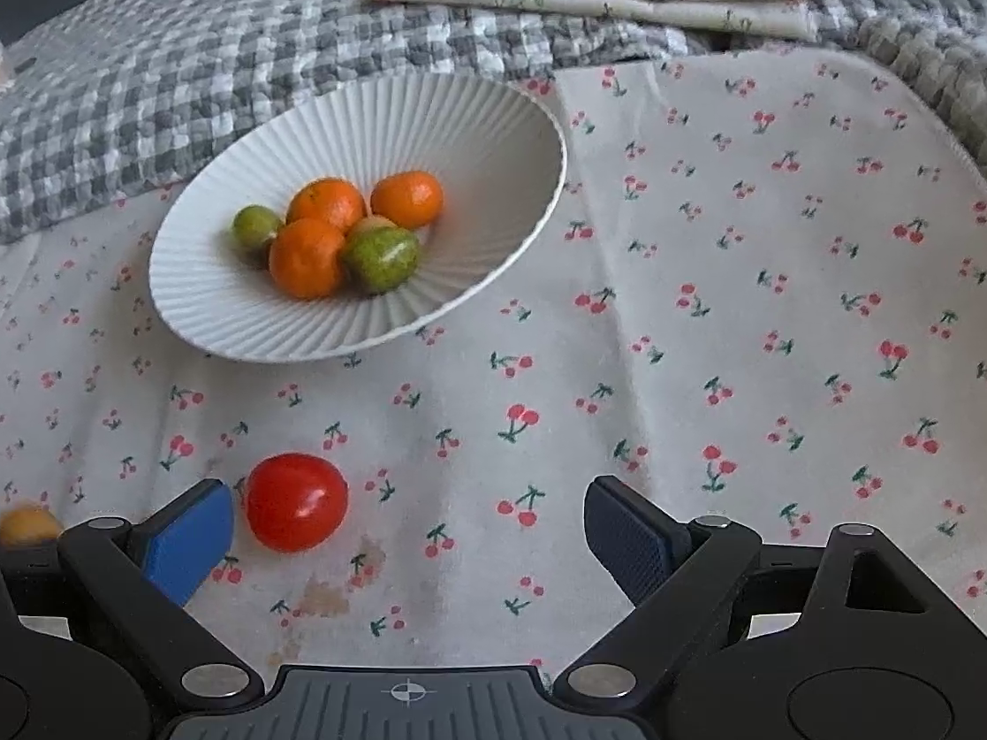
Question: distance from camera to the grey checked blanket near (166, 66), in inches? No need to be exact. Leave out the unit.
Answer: 18

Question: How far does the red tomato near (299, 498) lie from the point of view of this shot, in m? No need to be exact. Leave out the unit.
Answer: 0.23

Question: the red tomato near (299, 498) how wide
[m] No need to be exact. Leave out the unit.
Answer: 0.04

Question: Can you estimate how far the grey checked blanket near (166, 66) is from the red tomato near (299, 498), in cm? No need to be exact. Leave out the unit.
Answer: 38

